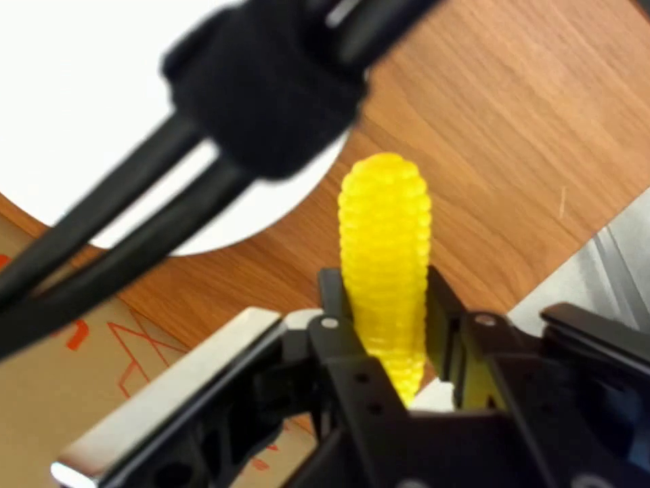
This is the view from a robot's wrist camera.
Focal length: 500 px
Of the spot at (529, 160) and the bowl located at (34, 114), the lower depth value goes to the bowl located at (34, 114).
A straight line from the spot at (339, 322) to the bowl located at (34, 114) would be 22.6 cm long.
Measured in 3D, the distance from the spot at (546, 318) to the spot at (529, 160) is 21.3 cm.
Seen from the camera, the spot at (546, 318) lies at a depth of 12.8 cm.
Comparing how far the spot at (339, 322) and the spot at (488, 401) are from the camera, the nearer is the spot at (488, 401).
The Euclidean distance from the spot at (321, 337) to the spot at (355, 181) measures 4.9 cm.
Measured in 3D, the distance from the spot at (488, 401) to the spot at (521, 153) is 24.6 cm.
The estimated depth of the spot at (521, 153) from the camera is 31.4 cm.
